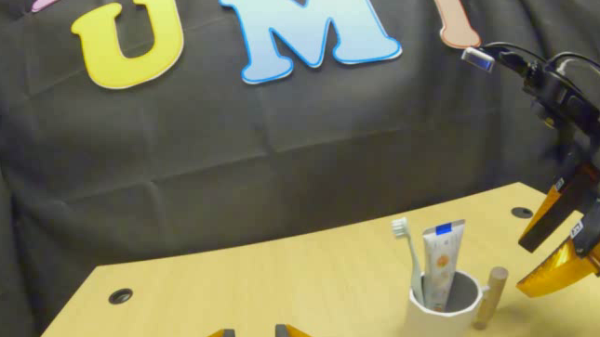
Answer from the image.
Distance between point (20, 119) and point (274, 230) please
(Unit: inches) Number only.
32.9

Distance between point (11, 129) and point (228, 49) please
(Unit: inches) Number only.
27.1

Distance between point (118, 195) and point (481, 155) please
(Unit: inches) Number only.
41.1

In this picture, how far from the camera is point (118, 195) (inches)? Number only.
26.2

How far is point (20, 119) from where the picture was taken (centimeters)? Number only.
56.2

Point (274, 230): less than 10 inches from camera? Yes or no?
No

